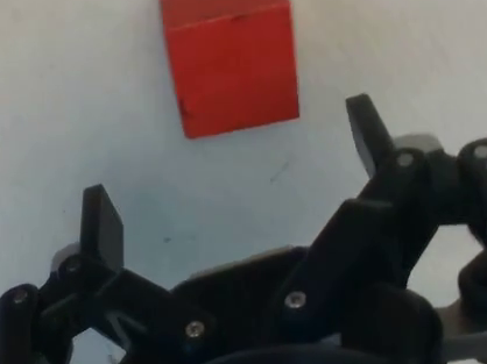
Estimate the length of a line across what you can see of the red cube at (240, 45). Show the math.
True span ≈ 4.7 cm
Edge pixels: (168, 60), (293, 35)
Span in the image = √((293 - 168)² + (60 - 35)²) = 127 px
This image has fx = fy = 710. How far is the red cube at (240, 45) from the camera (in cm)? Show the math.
Distance from the camera = focal length × true span / span in the image = 710 × 4.7 / 127 = 26.3 cm
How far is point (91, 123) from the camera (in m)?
0.343
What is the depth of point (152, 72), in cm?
32.6
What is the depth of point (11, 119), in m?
0.341
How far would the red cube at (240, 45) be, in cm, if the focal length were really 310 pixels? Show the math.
Distance from the camera = focal length × true span / span in the image = 310 × 4.7 / 127 = 11.5 cm
